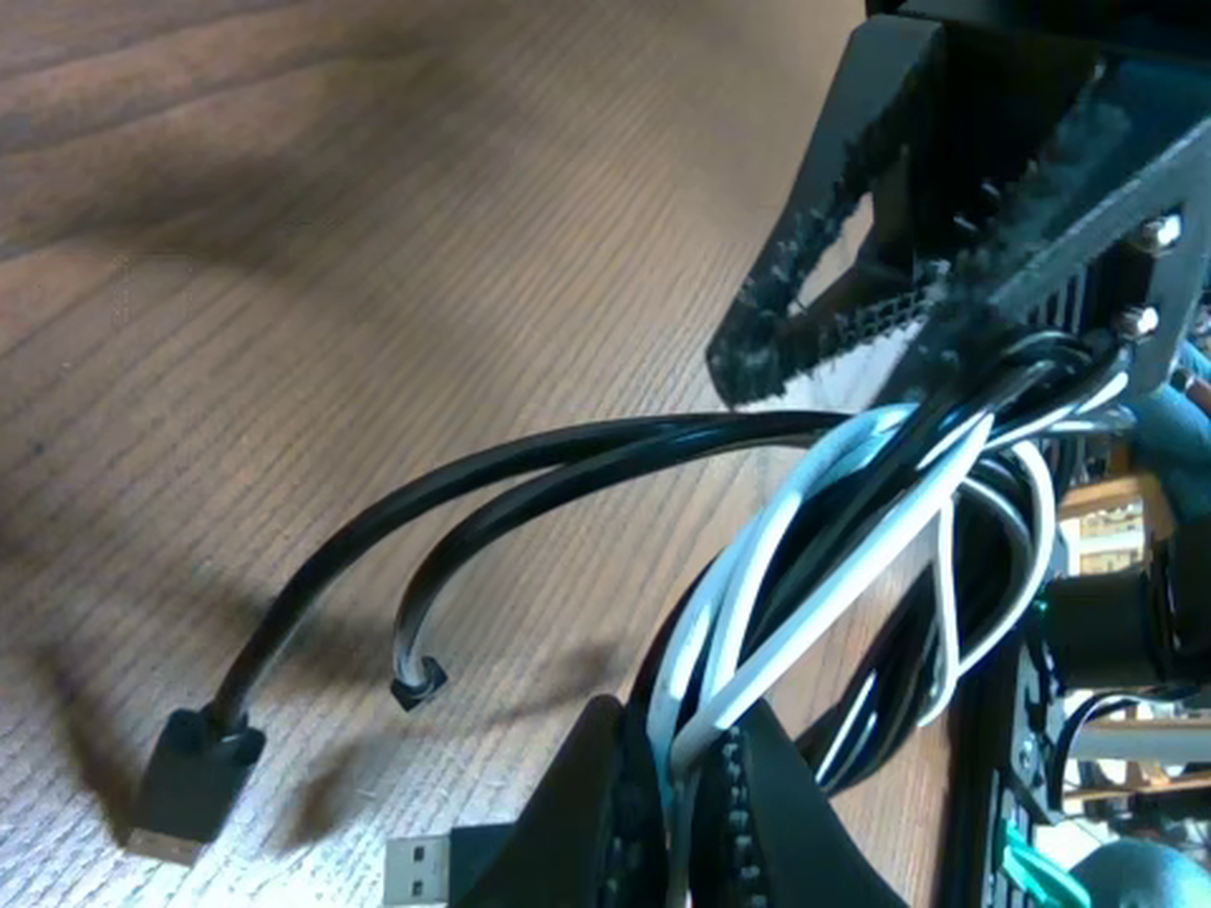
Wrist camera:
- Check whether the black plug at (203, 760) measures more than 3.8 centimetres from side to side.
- no
